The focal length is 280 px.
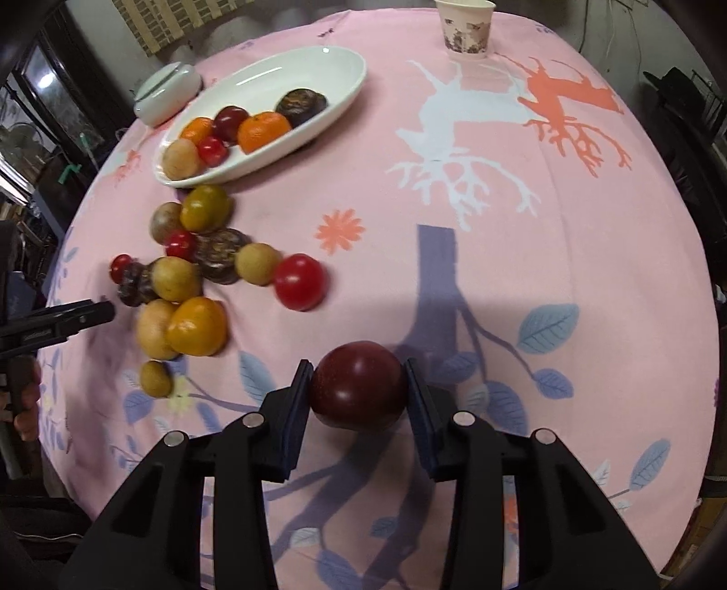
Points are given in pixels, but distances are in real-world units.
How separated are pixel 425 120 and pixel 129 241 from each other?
33.5 centimetres

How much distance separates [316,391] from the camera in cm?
10.0

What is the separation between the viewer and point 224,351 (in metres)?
0.169

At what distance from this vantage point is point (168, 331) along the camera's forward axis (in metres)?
0.150

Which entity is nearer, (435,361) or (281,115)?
(435,361)

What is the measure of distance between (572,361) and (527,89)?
262mm

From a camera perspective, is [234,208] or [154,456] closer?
[154,456]

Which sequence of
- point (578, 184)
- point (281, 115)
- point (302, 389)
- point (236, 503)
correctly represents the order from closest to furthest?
point (236, 503) → point (302, 389) → point (578, 184) → point (281, 115)

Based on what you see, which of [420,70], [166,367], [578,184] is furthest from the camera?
[420,70]

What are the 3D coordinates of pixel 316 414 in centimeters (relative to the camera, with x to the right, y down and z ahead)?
(-1.7, 4.6, 10.3)

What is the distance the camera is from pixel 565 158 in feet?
0.512

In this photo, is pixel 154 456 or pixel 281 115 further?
pixel 281 115

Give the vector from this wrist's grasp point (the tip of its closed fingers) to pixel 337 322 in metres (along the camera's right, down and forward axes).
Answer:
(-0.014, -0.022, 0.031)

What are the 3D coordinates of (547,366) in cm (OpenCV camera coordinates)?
(10.5, 3.9, 12.7)

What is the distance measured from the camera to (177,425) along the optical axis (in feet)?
0.521

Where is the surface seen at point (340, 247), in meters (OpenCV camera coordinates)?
(-0.013, -0.032, 0.175)

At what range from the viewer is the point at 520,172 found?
0.536ft

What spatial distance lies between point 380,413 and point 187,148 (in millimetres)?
261

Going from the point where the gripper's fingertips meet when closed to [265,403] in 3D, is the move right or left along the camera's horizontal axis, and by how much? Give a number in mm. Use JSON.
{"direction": "left", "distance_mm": 34}

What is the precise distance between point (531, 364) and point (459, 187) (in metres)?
0.122

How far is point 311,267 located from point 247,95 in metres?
0.302

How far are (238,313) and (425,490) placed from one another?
0.516ft

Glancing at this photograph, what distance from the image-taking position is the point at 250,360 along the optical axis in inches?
6.42

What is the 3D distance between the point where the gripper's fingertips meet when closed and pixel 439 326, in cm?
5.0

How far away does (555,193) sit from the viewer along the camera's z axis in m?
0.152

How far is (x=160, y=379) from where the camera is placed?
0.159 m

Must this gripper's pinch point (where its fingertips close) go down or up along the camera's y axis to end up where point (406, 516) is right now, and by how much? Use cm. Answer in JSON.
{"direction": "down", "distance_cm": 8.2}
